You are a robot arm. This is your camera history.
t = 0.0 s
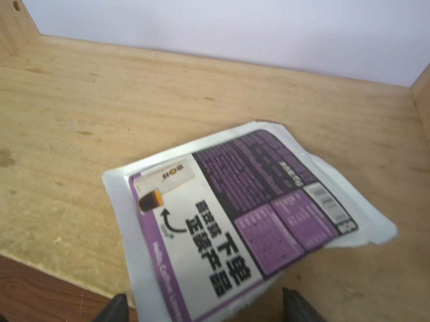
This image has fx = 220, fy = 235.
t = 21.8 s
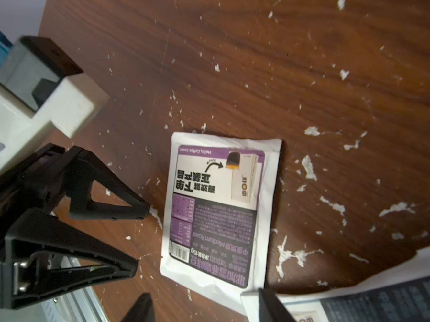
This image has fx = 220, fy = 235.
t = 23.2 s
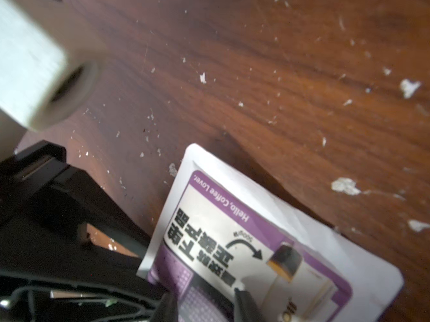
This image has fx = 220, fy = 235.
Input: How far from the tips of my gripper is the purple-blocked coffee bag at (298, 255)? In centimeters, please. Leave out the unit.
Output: 4.9
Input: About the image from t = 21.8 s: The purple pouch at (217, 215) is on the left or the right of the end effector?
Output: right
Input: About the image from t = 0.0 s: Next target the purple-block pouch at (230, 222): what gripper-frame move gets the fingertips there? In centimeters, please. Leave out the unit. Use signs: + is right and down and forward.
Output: [1.7, -2.6, 2.1]
